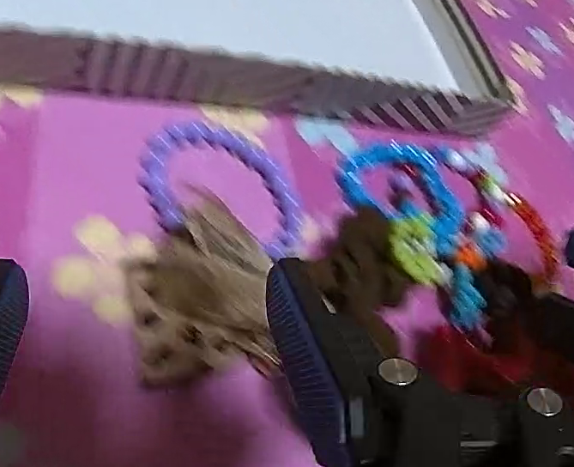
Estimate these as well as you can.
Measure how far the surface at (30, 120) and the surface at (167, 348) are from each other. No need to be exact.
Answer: Around 111 mm.
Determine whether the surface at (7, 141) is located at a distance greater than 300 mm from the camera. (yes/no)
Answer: no
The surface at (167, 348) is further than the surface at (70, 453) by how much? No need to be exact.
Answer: 28 mm farther.
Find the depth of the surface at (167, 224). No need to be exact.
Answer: It's about 203 mm away.
